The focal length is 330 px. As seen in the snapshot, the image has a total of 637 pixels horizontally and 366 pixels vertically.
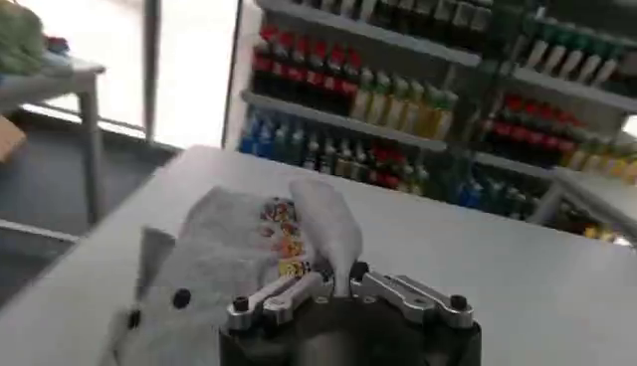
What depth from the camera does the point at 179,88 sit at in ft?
6.503

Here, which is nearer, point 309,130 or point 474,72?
point 474,72

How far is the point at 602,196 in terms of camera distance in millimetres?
1078

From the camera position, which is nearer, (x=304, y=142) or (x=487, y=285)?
(x=487, y=285)

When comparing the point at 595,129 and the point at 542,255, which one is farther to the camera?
the point at 595,129

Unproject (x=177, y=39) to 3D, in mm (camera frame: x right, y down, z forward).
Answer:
(-809, -845, 1861)

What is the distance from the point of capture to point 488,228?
63.3 cm

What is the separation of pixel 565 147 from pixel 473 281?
130.3 cm

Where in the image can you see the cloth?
(234,264)

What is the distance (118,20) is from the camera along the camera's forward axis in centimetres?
181.6

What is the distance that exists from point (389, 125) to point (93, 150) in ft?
3.579

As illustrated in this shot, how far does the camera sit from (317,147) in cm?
142.7

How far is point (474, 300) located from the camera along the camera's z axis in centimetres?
43.1

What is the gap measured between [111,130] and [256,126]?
121.1 cm

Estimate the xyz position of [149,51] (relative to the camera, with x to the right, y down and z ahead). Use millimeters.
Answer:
(-961, -772, 1847)

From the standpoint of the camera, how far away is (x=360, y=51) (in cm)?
158.1

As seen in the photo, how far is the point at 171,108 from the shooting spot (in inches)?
80.41

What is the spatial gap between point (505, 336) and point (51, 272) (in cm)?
49.4
